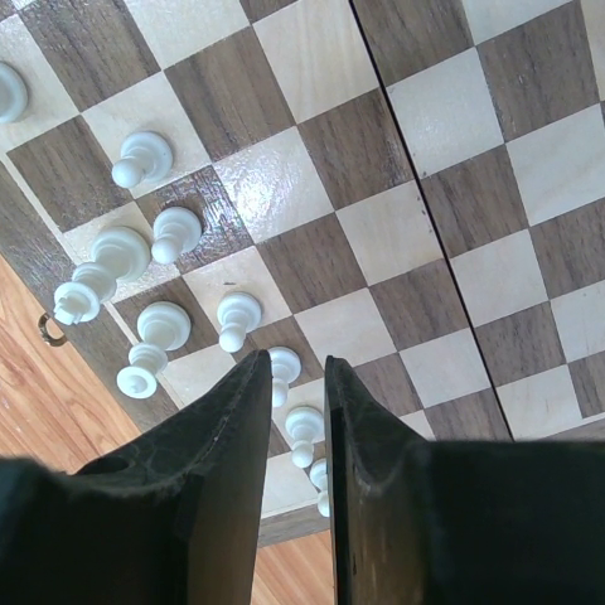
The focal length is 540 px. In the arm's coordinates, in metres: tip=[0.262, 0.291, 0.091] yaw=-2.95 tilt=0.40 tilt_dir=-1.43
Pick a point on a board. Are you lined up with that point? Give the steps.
Board: at (421, 175)
Going straight down, the gripper lands at: (299, 285)
Offset right in the picture ≈ 0.041 m
Offset up in the picture ≈ 0.039 m
Picture right, in the arm's axes = (cos(yaw), sin(yaw)) = (cos(-2.95), sin(-2.95)) = (-0.982, -0.190)
Picture up, in the arm's axes = (-sin(yaw), cos(yaw)) = (0.190, -0.982)
Move = offset right * picture right + offset up * picture up = 0.041 * (-0.982, -0.190) + 0.039 * (0.190, -0.982) = (-0.033, -0.046) m
New position = tip + move = (0.262, 0.291) + (-0.033, -0.046) = (0.229, 0.245) m
Length of the move = sqrt((-0.033)^2 + (-0.046)^2) = 0.057 m
Lined up (within 0.02 m)? 0.057 >= 0.02, so no
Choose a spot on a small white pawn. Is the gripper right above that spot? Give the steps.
Small white pawn: at (238, 308)
Going straight down, the gripper lands at: (299, 285)
Offset right in the picture ≈ -0.021 m
Offset up in the picture ≈ -0.006 m
Picture right, in the arm's axes = (cos(yaw), sin(yaw)) = (cos(-2.95), sin(-2.95)) = (-0.982, -0.190)
Picture up, in the arm's axes = (-sin(yaw), cos(yaw)) = (0.190, -0.982)
Move = offset right * picture right + offset up * picture up = -0.021 * (-0.982, -0.190) + (-0.006) * (0.190, -0.982) = (0.019, 0.010) m
New position = tip + move = (0.262, 0.291) + (0.019, 0.010) = (0.281, 0.301) m
Length of the move = sqrt(0.019^2 + 0.010^2) = 0.021 m
Lined up (within 0.02 m)? 0.021 >= 0.02, so no
